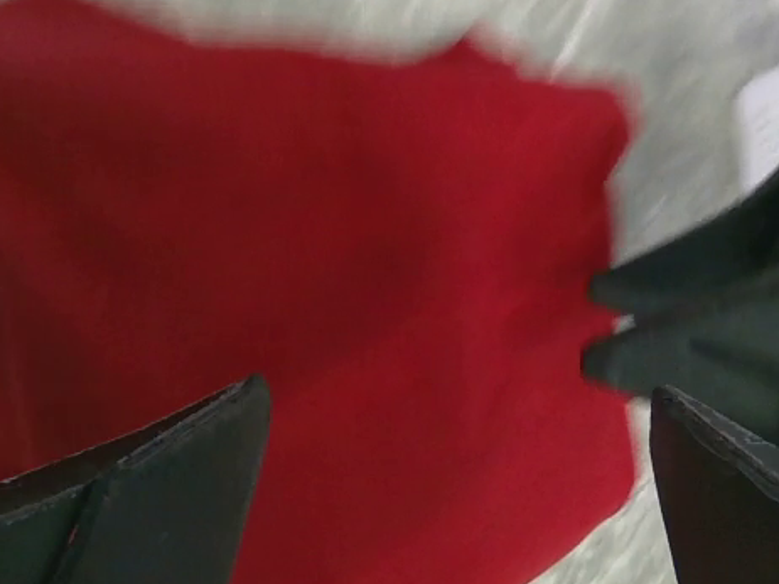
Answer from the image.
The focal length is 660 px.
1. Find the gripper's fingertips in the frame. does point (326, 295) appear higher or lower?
higher
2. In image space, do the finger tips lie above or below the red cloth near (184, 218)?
below
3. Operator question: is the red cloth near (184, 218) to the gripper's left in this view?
yes
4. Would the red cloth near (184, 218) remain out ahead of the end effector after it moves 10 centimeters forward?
no
